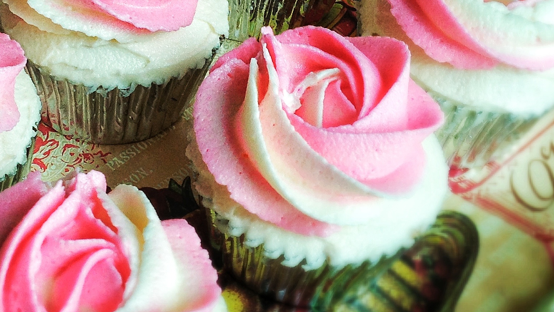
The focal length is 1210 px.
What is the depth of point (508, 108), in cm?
36.1
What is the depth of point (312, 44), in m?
0.348
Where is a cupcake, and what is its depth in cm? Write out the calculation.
Location: (316, 159)
Opposite edges: (303, 303), (326, 29)
Span in pixels = sqrt((326 - 303)**2 + (303 - 29)**2) = 275 px
Physical span ~ 7.4 cm
Depth = focal length * physical span / span in pixels = 1210 * 7.4 / 275 = 32.6 cm
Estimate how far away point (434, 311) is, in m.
0.348
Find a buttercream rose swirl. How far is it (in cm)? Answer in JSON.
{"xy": [82, 310], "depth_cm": 29.2}
